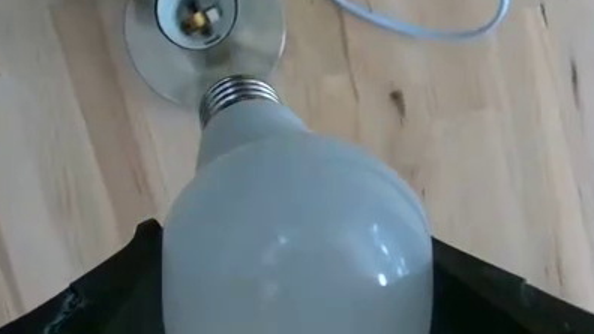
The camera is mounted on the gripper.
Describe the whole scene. A white light bulb with a metal screw base is held between dark gripper fingers above a light wooden surface. Just beyond the bulb's base is a round metallic piece with an open socket in it. A pale cord curves across the wood at the top of the view.
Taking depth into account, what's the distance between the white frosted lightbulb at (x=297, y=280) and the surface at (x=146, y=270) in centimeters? 2.6
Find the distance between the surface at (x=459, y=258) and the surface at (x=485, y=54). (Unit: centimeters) 27.1
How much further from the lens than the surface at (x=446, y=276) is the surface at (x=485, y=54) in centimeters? 24.6
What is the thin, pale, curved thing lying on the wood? It is a cord.
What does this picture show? It shows a gripper holding a white light bulb over a wooden surface, with its screw end toward a round lamp base and socket.
